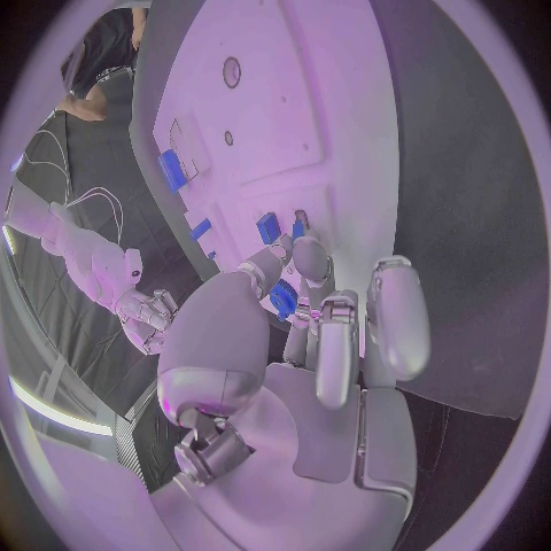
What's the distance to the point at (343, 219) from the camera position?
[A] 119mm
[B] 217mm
A
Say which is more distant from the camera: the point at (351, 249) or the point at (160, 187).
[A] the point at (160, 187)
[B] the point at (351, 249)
A
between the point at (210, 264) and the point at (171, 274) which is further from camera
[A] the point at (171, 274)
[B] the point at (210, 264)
A
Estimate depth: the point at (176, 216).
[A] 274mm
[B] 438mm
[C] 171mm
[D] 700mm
B
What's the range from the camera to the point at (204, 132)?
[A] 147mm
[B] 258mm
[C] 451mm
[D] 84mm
A
